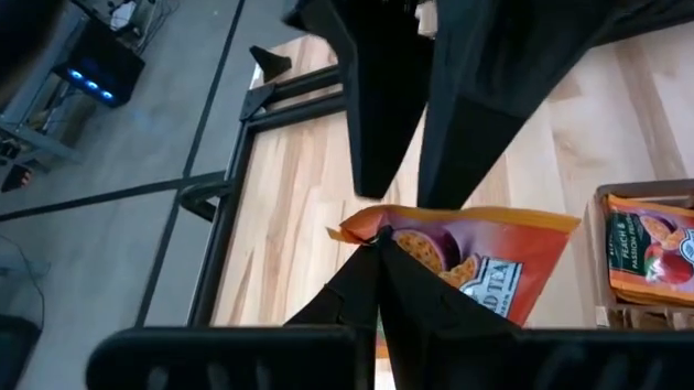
The real-world distance between the surface at (x=164, y=95) and the orange sachet at (x=476, y=255) is approximately 323.9 centimetres.
Seen from the camera, the surface at (x=18, y=116) lies further off than the orange sachet at (x=476, y=255) by about 265.2 centimetres.
Looking through the camera, the surface at (x=550, y=150) is about 33.4 centimetres away.
Of the surface at (x=373, y=278) and the surface at (x=164, y=95), the lower depth value goes to the surface at (x=373, y=278).
